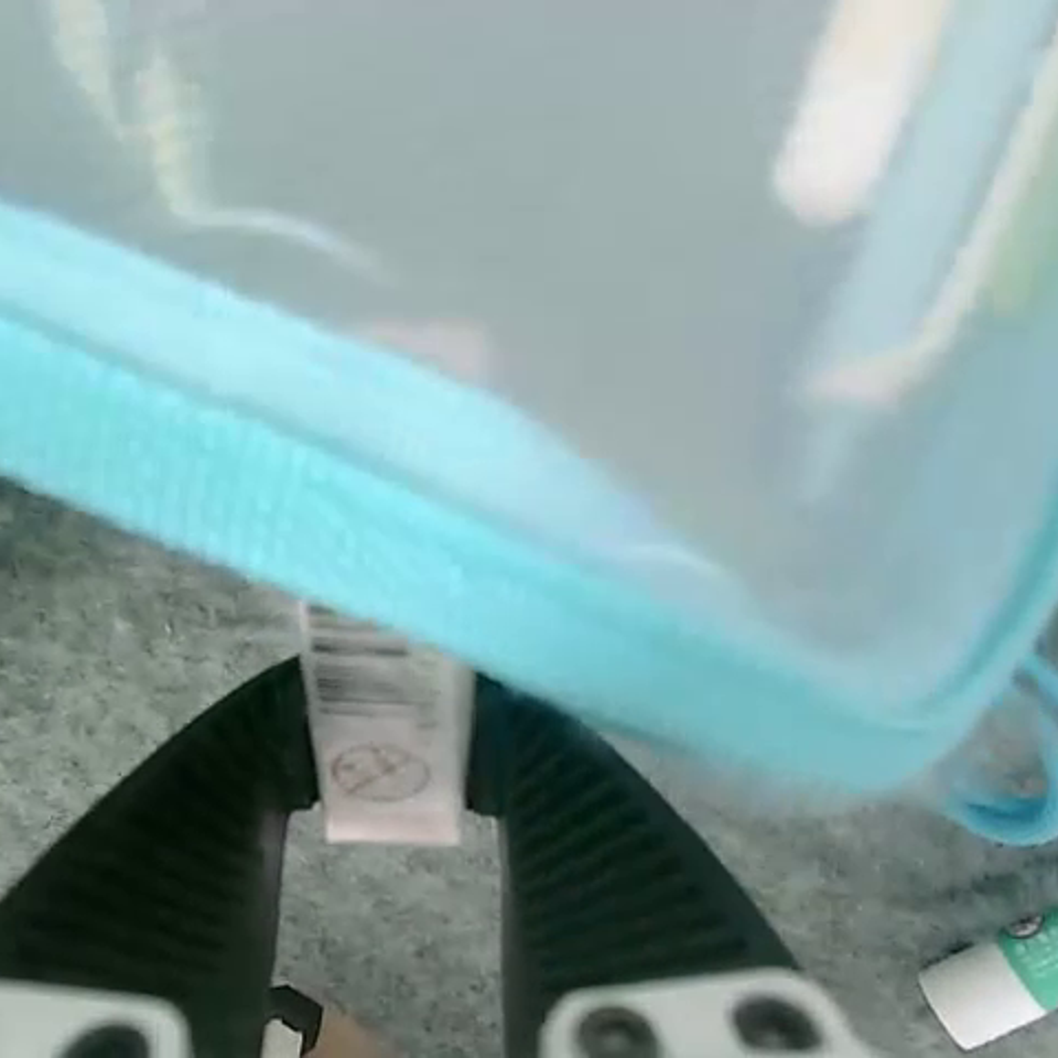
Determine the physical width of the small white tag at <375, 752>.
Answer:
0.018 metres.
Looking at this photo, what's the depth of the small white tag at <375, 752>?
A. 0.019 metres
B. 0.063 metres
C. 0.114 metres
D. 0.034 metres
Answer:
C.
